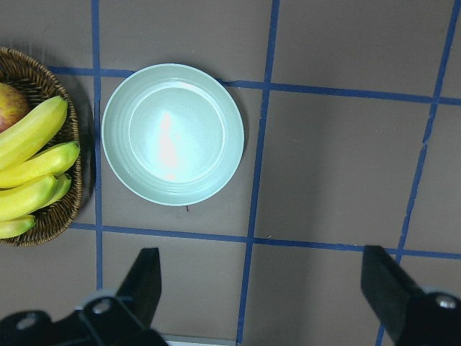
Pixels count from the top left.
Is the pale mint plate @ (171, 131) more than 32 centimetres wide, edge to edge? No.
